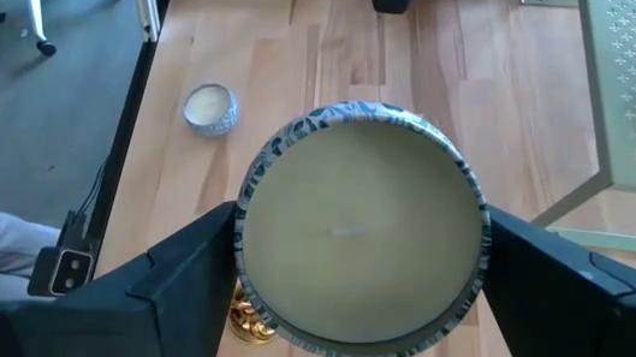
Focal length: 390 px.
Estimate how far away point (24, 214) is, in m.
1.403
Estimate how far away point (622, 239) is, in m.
0.389
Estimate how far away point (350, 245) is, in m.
0.095
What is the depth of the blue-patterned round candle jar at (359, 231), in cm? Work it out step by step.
Physical span ≈ 5.9 cm
Edge pixels: (236, 221), (489, 242)
Apparent span = √((489 - 236)² + (242 - 221)²) = 254 px
Distance from the camera = focal length · physical span / apparent span = 390 · 5.9 / 254 = 9.1 cm
